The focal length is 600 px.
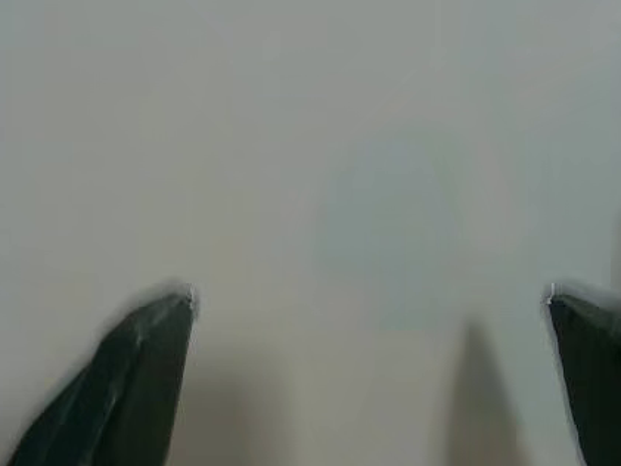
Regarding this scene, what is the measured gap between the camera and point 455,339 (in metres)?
0.14

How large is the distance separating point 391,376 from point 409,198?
0.05 meters

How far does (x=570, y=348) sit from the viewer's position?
0.328 ft

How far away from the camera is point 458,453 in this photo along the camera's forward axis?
0.441 ft

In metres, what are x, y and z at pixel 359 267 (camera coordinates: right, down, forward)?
(0.013, 0.009, 0.156)

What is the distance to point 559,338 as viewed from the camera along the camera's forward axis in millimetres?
105

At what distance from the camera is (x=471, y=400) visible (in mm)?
139

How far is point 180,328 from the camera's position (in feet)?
0.34

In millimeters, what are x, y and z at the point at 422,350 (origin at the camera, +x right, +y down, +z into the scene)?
(27, 28, 145)

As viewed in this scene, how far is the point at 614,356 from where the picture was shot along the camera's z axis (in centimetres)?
8.5

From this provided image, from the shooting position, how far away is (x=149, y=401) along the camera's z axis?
0.09 m

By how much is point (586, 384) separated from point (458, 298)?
0.06 metres

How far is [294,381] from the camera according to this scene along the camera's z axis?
0.475 ft

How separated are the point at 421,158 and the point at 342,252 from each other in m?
0.04

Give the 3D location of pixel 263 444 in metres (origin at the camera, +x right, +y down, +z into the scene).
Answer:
(-0.011, 0.048, 0.139)

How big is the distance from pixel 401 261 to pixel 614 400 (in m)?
0.07
